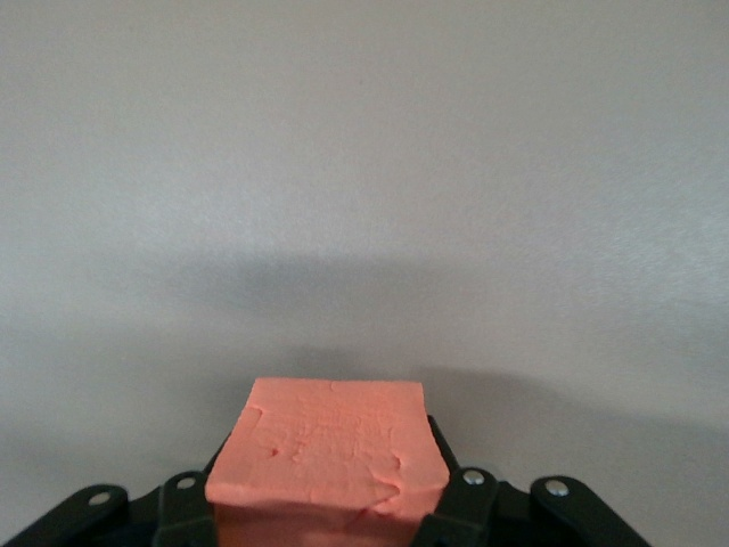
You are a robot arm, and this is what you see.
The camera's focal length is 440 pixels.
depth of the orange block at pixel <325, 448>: 12.2 centimetres
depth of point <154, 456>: 28.5 centimetres
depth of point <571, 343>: 21.5 centimetres
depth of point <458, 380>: 23.1 centimetres
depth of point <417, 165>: 23.4 centimetres
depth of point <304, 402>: 14.4 centimetres
